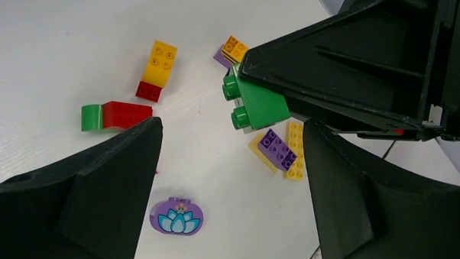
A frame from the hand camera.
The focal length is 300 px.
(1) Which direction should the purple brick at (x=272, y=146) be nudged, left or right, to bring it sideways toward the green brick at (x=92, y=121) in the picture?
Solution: left
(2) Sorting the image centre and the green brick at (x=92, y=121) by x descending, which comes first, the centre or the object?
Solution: the centre
